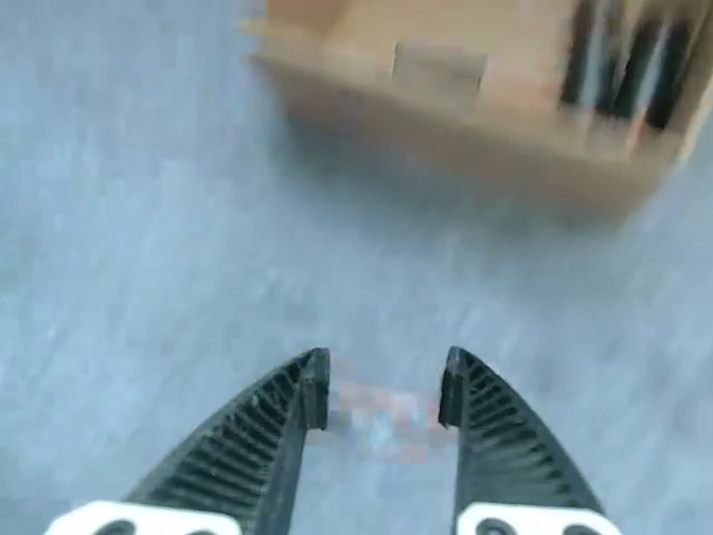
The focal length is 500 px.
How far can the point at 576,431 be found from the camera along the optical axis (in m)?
0.166

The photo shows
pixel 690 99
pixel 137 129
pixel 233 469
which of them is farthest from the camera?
pixel 137 129

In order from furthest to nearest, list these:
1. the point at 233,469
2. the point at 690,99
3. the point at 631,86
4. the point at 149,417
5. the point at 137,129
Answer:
the point at 137,129, the point at 149,417, the point at 631,86, the point at 690,99, the point at 233,469

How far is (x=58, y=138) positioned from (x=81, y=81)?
33 mm

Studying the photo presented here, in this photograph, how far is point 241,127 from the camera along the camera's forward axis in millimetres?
228

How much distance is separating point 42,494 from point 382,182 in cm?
19.0

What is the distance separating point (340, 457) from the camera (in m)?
0.182

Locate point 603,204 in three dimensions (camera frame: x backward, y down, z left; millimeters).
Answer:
(-174, -22, -80)

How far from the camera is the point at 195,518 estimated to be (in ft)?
0.241

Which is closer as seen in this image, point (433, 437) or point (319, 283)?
point (433, 437)

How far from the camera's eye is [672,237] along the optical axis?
175mm

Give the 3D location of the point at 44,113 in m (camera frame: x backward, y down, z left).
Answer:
(-0.258, -0.079, 0.167)

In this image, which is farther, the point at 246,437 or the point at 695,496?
the point at 695,496

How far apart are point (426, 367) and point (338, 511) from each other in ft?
0.194

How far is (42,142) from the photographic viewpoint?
9.93 inches

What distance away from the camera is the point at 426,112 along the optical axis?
0.165 meters

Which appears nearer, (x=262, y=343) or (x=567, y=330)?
(x=567, y=330)

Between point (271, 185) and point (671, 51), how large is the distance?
0.159 m

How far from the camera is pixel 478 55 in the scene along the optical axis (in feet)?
0.684

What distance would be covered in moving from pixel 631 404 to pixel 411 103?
121mm

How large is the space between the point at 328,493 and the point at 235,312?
78 mm

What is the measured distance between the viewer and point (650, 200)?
0.180 m

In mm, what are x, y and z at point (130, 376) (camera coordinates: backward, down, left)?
(-208, 45, 99)
